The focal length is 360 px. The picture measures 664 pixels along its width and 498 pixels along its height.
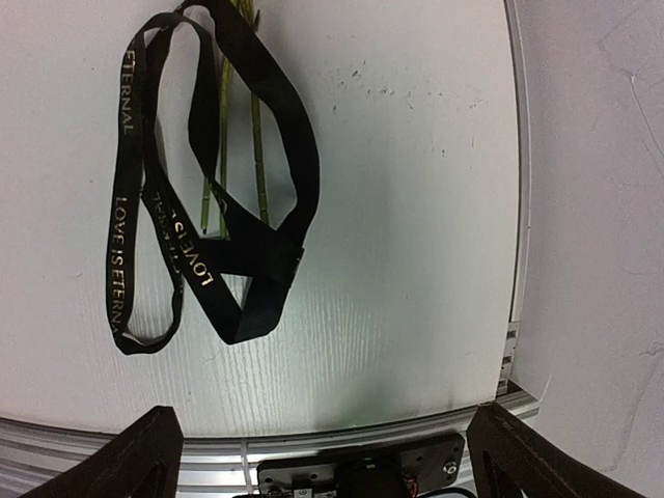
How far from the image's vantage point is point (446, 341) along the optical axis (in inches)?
11.83

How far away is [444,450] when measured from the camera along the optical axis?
296 mm

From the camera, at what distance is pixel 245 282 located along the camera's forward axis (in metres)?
0.262

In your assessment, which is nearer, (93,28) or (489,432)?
(489,432)

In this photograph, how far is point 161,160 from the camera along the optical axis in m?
0.236

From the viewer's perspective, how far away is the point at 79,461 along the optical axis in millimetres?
243

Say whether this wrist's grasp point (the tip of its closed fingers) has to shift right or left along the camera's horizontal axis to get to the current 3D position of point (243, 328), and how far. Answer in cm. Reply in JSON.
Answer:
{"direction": "left", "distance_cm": 5.5}

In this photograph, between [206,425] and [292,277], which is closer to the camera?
[292,277]

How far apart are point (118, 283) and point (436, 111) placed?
28.6 cm

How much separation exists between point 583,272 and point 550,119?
0.141 metres

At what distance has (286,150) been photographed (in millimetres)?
251

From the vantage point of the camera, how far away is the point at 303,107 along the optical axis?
0.233 metres

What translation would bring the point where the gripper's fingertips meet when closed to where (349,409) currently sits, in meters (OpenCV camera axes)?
(0.019, 0.090, 0.200)

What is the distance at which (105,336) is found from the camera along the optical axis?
9.71 inches

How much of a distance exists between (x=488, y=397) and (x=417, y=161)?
24.8 cm

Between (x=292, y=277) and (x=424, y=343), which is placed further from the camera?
(x=424, y=343)

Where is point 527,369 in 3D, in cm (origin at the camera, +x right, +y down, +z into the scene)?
(21.2, 12.5, 31.8)

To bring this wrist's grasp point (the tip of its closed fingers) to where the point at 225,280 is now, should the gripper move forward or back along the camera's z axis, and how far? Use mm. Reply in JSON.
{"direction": "forward", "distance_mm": 165}

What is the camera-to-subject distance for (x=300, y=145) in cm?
24.7

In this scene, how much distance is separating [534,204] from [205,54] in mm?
311

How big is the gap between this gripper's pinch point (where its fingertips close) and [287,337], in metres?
0.183

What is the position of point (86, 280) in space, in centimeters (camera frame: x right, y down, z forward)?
(-18.7, 2.4, 23.8)

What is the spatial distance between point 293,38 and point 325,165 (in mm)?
103

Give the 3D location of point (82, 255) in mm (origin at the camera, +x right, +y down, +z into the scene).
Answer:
(-188, 5, 234)

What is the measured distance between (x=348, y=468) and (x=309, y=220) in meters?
0.212
